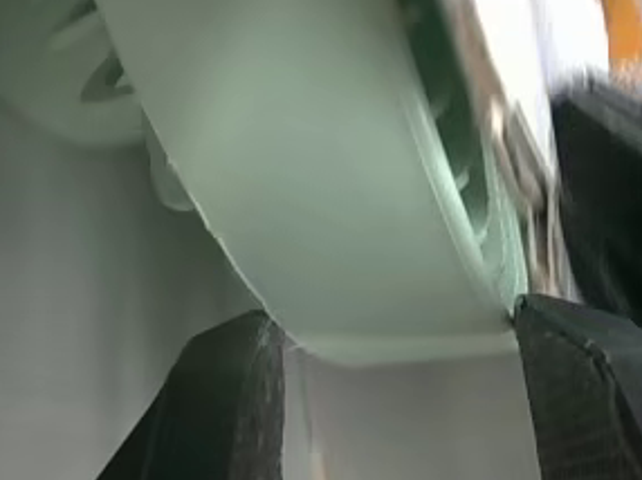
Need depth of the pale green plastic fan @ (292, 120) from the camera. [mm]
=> 75 millimetres
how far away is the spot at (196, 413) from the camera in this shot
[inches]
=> 3 inches
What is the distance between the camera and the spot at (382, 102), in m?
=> 0.07 metres
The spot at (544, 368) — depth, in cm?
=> 9 centimetres
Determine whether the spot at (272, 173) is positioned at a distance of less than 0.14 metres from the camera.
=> yep
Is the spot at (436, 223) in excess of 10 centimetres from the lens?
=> nope
